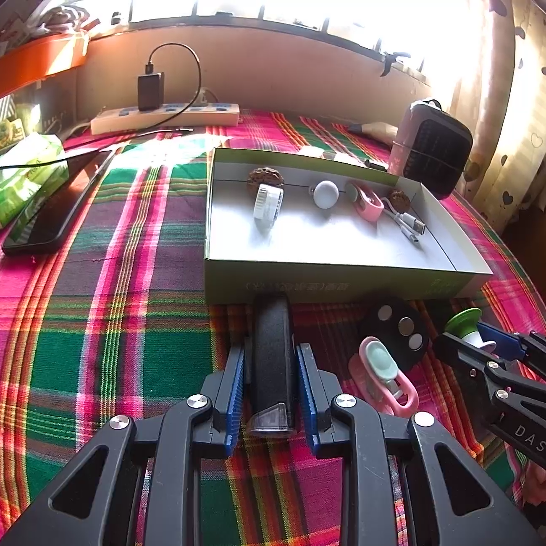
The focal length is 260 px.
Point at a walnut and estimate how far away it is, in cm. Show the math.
Position in the image: (264, 175)
Endpoints: (246, 185), (280, 173)
Size in the image = √((280 - 246)² + (185 - 173)²) = 36 px
Physical size ≈ 3.0 cm
Depth = focal length · physical size / size in the image = 260 · 3.0 / 36 = 21.7 cm
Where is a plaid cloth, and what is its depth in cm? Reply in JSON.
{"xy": [126, 336], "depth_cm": 12.5}
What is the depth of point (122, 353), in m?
0.12
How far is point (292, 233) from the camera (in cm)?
19.9
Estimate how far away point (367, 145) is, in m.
0.43
